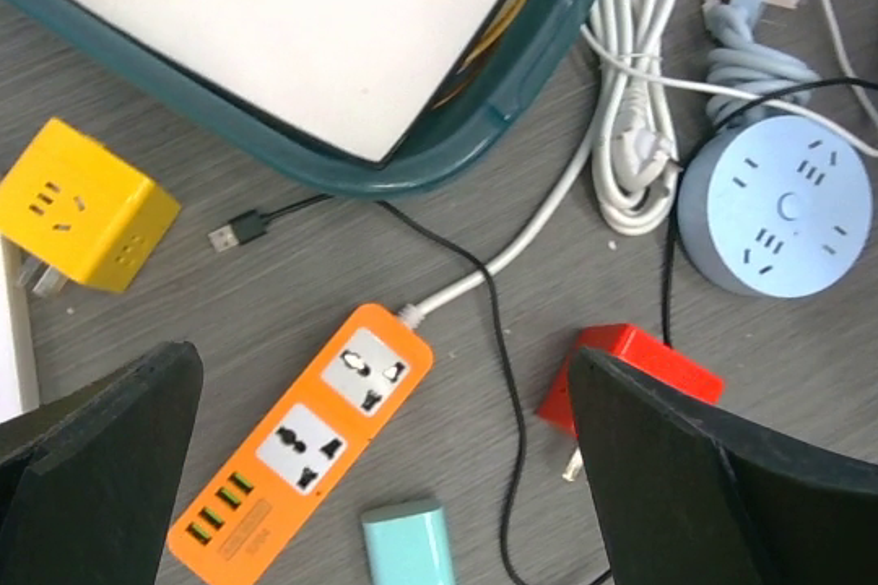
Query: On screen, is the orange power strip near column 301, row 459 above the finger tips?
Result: no
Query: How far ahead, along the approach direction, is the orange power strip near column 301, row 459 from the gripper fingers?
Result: 53 mm
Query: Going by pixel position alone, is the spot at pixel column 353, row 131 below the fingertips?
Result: no
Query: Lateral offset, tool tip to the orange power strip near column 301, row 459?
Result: left 44 mm
